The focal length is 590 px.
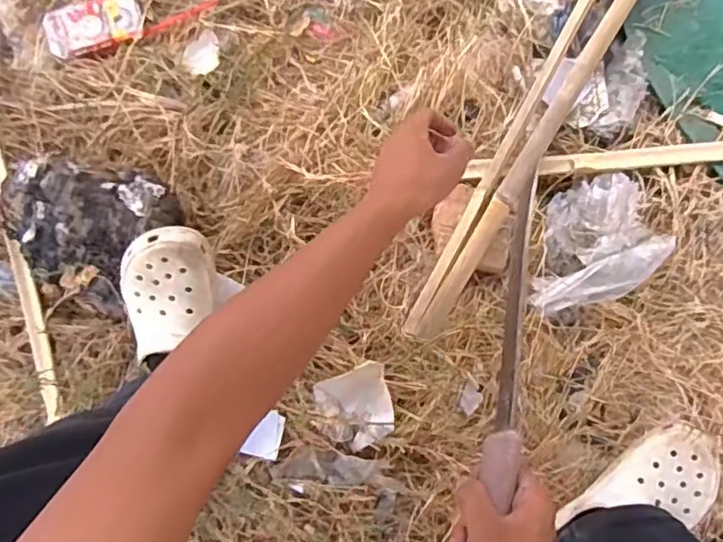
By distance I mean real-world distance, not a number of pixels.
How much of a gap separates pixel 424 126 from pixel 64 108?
23.07 inches

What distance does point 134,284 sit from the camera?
27.06 inches

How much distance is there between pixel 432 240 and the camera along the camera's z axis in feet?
2.502

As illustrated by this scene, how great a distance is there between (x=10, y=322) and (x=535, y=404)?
673 mm

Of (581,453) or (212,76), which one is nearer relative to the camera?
(581,453)

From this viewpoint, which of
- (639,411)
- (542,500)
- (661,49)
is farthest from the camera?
(661,49)

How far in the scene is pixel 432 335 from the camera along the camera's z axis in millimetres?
669

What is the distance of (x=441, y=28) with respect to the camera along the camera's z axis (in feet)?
2.649

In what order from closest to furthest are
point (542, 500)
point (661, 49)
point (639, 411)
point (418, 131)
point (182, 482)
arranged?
point (182, 482)
point (542, 500)
point (418, 131)
point (639, 411)
point (661, 49)

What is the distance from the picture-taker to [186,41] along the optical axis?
86.5 cm

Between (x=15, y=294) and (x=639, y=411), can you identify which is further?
(x=15, y=294)

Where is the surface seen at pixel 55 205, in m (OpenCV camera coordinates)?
(-0.364, -0.078, 0.745)

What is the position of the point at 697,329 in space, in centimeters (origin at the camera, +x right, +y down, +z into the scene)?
(41.0, 7.2, 69.1)

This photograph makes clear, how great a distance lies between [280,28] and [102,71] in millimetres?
256

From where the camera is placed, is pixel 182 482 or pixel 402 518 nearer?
pixel 182 482

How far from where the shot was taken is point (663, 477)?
632 millimetres

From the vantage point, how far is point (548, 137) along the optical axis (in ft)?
2.398

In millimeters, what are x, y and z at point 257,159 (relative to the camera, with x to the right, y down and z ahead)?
(-134, -148, 802)

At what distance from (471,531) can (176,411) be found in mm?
235

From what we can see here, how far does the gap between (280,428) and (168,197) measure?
12.43 inches

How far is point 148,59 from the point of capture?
33.91 inches

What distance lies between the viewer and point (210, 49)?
0.856 metres

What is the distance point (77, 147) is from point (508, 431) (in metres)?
0.696
